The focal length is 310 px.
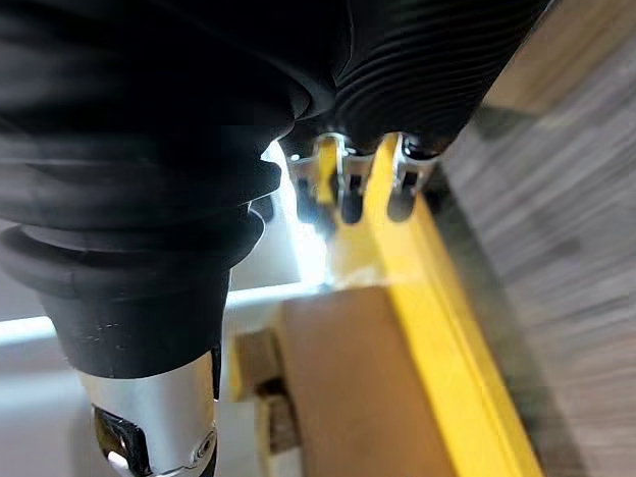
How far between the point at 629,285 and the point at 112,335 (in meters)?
0.702

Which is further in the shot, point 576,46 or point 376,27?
point 576,46

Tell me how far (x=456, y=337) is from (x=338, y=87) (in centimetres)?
68.6

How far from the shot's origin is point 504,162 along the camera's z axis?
2.196 feet

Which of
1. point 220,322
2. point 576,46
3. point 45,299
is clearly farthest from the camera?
point 576,46

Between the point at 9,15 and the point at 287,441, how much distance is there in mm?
694

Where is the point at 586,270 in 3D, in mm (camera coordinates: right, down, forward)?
(475, 57, 550)

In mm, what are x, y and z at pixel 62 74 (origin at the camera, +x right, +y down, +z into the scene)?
(-37, -23, 44)

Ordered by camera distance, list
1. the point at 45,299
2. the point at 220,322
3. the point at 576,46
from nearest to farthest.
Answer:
1. the point at 45,299
2. the point at 220,322
3. the point at 576,46

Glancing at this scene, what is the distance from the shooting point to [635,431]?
49.0 cm

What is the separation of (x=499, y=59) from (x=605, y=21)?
656 millimetres

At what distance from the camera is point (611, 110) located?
1.662 feet

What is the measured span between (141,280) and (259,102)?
0.043 meters

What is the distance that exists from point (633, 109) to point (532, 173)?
17.0cm

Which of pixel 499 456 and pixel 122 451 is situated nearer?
pixel 122 451

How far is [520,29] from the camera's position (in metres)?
0.076

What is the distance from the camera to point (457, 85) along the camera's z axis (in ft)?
0.290

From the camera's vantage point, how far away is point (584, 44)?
0.527 meters

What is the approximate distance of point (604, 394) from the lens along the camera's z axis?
530 mm

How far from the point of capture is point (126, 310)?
0.065m

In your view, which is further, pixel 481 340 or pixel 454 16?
pixel 481 340

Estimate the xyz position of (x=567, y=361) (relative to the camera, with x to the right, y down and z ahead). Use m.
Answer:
(0.473, 0.234, 0.582)

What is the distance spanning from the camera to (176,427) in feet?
0.268
